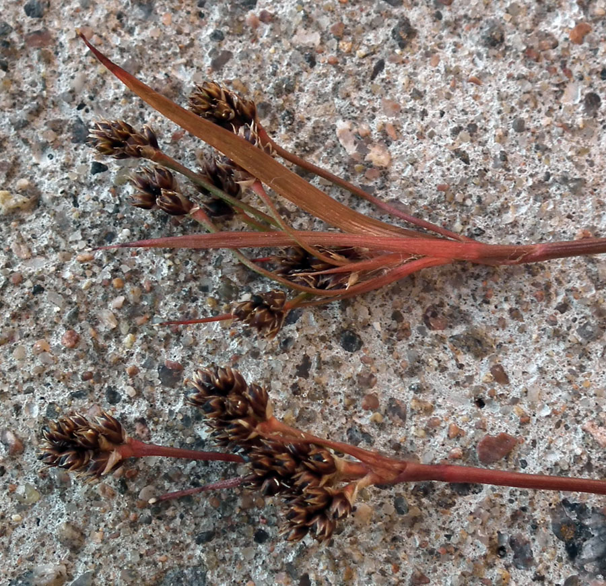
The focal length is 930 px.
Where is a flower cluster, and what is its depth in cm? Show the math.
Location: (273, 454)
Edges: (198, 371), (335, 526)
Apparent size = √((335 − 198)² + (526 − 371)²) = 207 px
Real size ≈ 2.2 cm
Depth = focal length × real size / apparent size = 930 × 2.2 / 207 = 9.9 cm
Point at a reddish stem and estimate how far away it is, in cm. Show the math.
Location: (359, 191)
Edges: (258, 133), (470, 240)
Apparent size = √((470 − 258)² + (240 − 133)²) = 237 px
Real size ≈ 3.0 cm
Depth = focal length × real size / apparent size = 930 × 3.0 / 237 = 11.8 cm
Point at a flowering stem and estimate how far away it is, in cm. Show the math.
Location: (172, 452)
Edges: (116, 448), (243, 459)
Apparent size = √((243 − 116)² + (459 − 448)²) = 127 px
Real size ≈ 1.4 cm
Depth = focal length × real size / apparent size = 930 × 1.4 / 127 = 10.3 cm
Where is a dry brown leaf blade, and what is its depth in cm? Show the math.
Location: (253, 160)
Edges: (78, 34), (420, 236)
Apparent size = √((420 − 78)² + (236 − 34)²) = 397 px
Real size ≈ 4.4 cm
Depth = focal length × real size / apparent size = 930 × 4.4 / 397 = 10.3 cm
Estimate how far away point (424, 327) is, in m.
0.121
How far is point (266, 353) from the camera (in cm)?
11.9
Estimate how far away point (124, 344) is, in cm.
11.9
